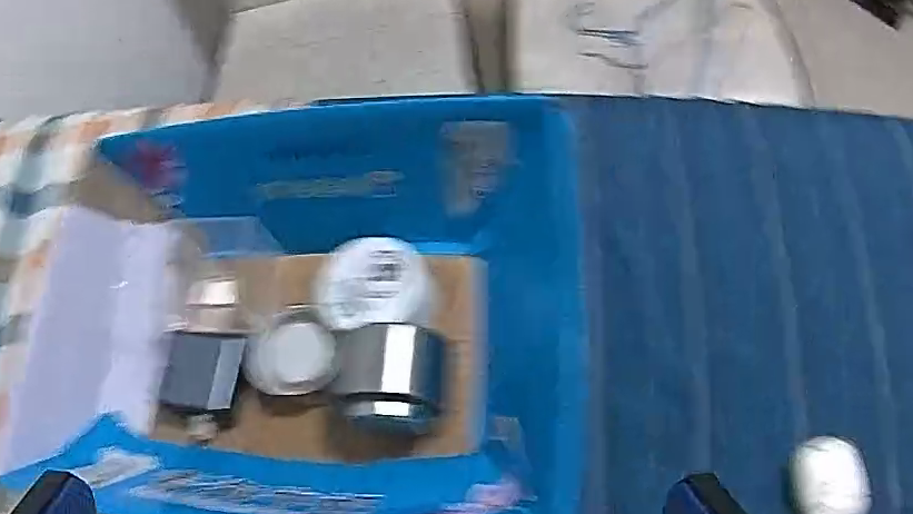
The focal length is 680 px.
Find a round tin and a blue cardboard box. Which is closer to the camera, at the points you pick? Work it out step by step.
Round tin: at (289, 355), depth ≈ 44.6 cm
Blue cardboard box: at (536, 250), depth ≈ 36.6 cm
Compare the depths: 36.6 < 44.6
Closer: blue cardboard box
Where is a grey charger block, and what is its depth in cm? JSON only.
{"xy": [197, 366], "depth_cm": 44.5}
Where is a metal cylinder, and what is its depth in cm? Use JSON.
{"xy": [394, 372], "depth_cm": 37.3}
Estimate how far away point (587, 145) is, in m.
0.48
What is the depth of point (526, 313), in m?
0.37
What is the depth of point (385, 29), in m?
1.02
